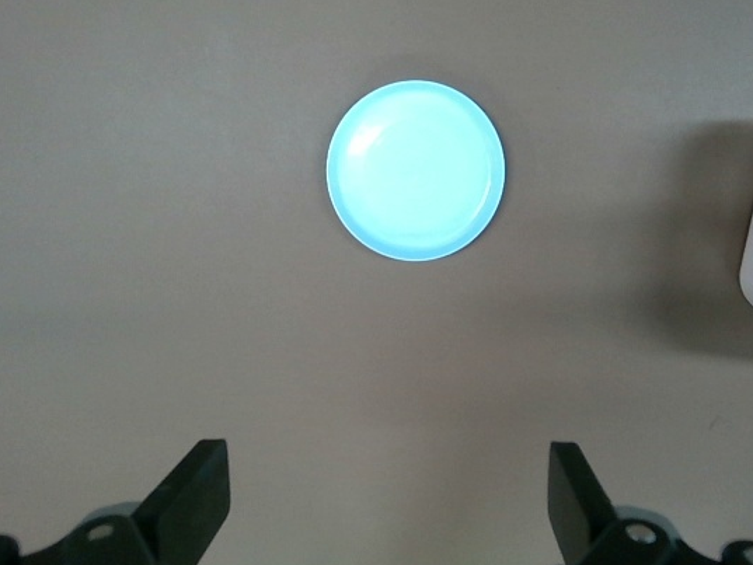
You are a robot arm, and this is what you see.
planar fingertip move to the blue plate at [415, 161]: right: 0.3cm, up: 13.6cm
fingers to the blue plate at [415, 161] forward along the gripper's axis: 42.1cm
